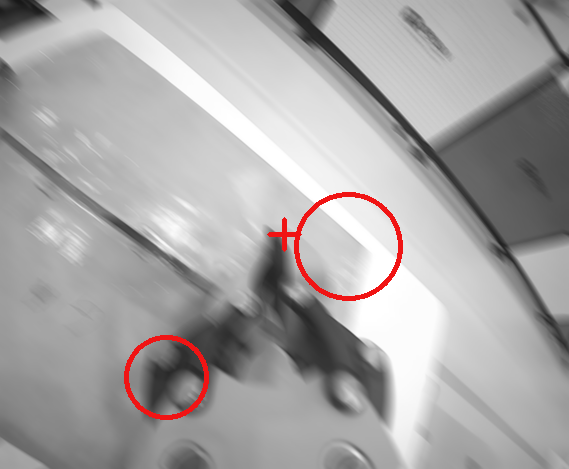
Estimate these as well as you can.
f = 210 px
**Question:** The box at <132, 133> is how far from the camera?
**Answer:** 6.0 inches.

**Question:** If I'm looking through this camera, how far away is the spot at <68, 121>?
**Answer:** 5.4 inches.

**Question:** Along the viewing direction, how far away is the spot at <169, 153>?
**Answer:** 6.3 inches.

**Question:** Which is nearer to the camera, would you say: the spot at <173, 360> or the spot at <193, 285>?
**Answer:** The spot at <173, 360>.

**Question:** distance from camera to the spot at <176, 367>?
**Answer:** 2.5 inches.

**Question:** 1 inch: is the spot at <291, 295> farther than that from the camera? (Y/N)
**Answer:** Y.

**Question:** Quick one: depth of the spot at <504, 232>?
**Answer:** 83.2 inches.

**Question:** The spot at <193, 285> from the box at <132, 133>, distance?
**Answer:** 4.8 inches.

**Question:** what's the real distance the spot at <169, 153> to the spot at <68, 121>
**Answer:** 2.7 inches.

